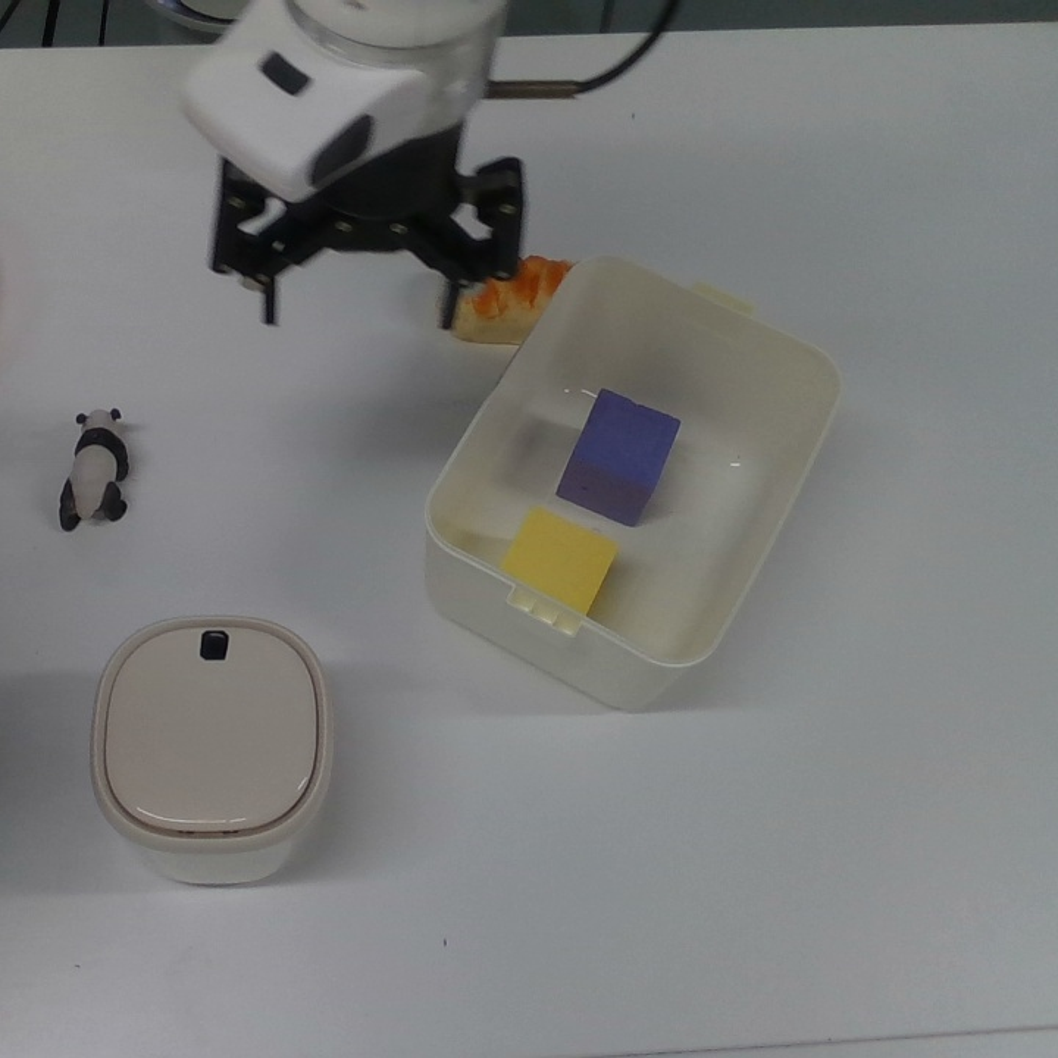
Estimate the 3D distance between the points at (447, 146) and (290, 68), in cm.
8.9
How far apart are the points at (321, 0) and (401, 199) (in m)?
0.106
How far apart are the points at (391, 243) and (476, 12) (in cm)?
15.6
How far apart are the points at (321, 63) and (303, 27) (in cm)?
1.7
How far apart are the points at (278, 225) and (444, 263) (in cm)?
8.4
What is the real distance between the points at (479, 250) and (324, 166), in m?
0.169
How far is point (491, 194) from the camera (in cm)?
60.3
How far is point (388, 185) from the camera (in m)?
0.552
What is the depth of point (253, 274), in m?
0.641
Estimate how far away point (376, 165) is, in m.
0.542
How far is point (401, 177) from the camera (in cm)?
54.8
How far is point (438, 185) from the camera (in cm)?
56.6
